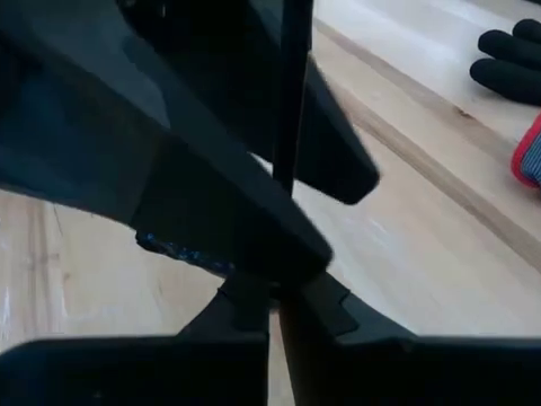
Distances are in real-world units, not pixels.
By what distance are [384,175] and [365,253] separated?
0.054 meters

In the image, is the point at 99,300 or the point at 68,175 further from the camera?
the point at 99,300

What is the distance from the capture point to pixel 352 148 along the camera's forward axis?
0.099 metres

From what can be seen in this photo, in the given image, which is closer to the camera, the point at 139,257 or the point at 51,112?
the point at 51,112

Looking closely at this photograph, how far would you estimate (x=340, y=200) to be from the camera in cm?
10.8

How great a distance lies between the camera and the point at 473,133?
229mm

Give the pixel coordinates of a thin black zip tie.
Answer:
[292,90]

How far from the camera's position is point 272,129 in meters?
0.113

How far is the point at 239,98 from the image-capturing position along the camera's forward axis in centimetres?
11.3

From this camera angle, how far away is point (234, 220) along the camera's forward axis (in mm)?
66

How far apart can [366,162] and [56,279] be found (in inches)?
7.00

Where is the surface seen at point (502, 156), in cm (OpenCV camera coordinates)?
(13.1, -2.7, 21.6)

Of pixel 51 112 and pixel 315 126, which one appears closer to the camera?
pixel 51 112

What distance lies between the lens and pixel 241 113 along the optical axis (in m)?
0.114

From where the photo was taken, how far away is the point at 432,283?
0.175 meters

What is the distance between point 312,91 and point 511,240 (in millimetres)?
144

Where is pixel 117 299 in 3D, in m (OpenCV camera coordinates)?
(-0.078, 0.049, 0.181)

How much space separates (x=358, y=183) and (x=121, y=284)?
0.141 metres
